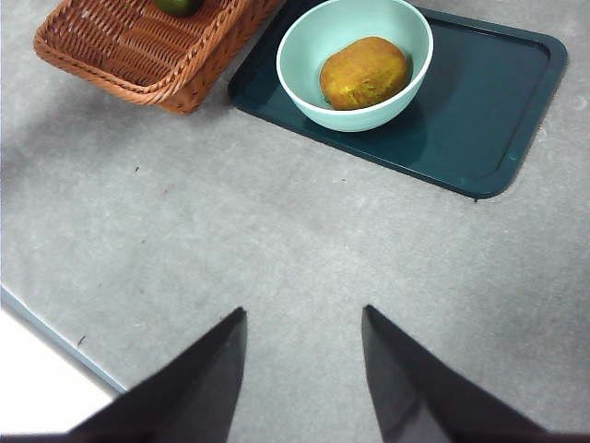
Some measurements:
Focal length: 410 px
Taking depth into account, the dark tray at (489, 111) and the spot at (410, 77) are 70 millimeters apart.
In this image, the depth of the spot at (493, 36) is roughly 369 millimeters.
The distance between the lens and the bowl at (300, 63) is 354 millimeters.
